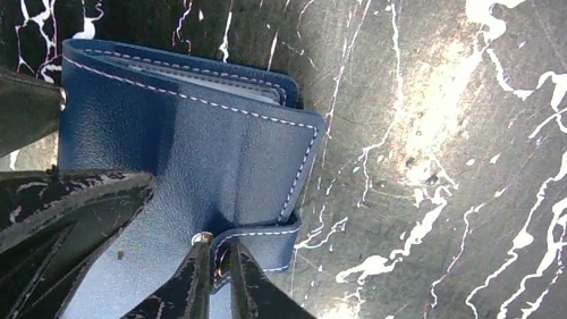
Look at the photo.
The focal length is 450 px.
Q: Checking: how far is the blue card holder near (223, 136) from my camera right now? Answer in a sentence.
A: Looking through the camera, the blue card holder is about 5.2 inches away.
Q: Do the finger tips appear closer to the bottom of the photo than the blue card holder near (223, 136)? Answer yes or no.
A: Yes.
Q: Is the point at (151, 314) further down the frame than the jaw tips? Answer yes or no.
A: Yes.
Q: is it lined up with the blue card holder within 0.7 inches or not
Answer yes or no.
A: no
